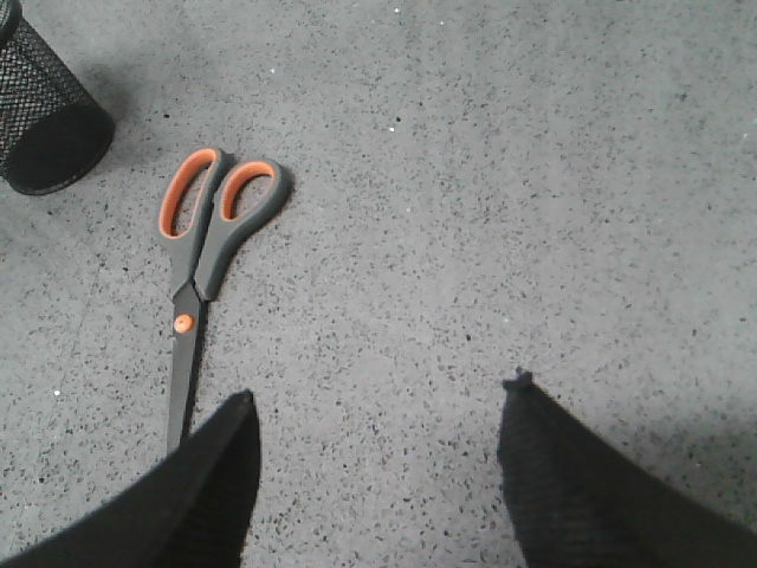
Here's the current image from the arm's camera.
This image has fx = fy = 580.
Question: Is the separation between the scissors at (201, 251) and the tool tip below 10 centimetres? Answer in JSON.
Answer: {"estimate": false}

